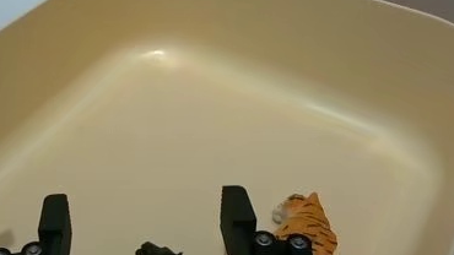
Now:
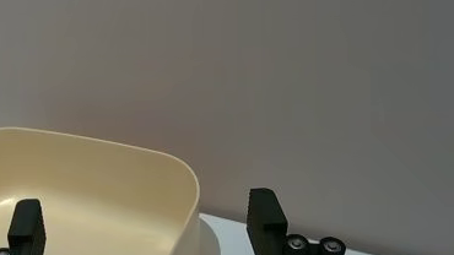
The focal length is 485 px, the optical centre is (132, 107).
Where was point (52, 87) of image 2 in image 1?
out of view
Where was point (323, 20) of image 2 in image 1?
out of view
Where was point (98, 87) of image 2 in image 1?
out of view
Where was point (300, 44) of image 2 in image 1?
out of view
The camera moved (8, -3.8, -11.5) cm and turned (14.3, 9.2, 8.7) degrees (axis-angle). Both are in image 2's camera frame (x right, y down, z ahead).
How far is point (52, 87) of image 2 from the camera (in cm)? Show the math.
In image 1: out of view, so can't triangulate
Depth ~ 44.0 cm
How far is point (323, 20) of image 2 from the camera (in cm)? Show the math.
In image 1: out of view, so can't triangulate
Depth ~ 29.2 cm
